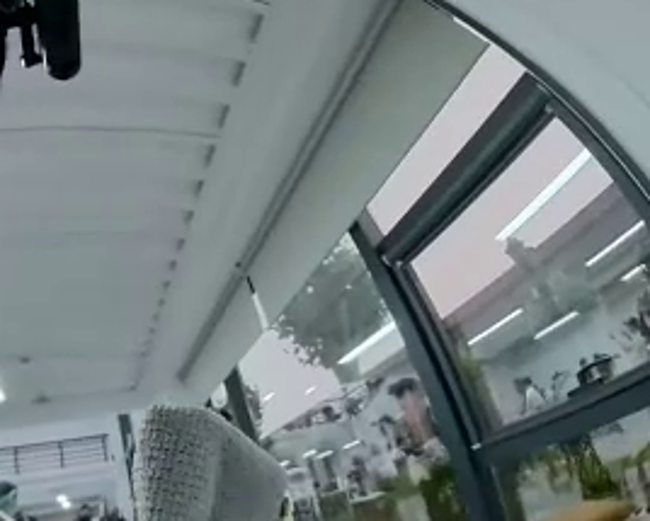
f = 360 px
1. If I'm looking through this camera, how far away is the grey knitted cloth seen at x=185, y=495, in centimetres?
I'd estimate 8.3 centimetres.
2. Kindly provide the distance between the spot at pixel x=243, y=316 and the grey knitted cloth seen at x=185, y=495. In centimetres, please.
That's roughly 240.9 centimetres.
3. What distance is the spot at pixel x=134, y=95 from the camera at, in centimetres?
Around 161.3 centimetres.
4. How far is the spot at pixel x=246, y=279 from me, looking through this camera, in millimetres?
About 2422 millimetres.
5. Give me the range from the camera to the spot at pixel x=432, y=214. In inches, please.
Depth: 57.2 inches.
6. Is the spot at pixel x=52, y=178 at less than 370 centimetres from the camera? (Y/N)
Y.
